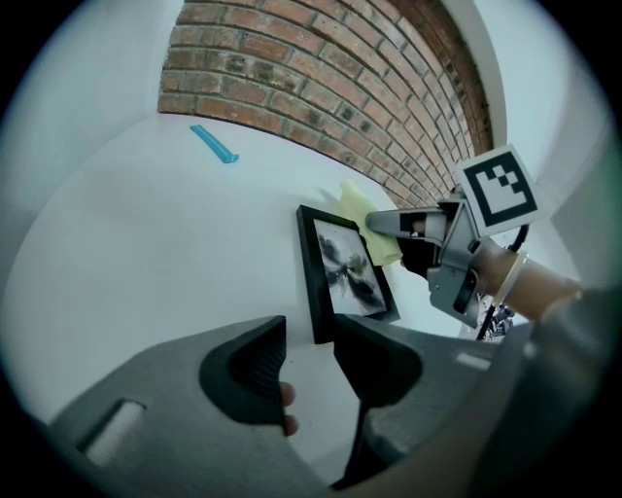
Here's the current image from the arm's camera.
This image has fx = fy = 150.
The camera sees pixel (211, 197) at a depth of 0.137 m.
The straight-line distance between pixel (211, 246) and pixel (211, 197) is 0.064 m.
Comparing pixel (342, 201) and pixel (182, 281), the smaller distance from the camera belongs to pixel (182, 281).
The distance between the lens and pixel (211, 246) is 0.110 m.
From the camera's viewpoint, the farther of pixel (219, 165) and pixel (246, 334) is pixel (219, 165).
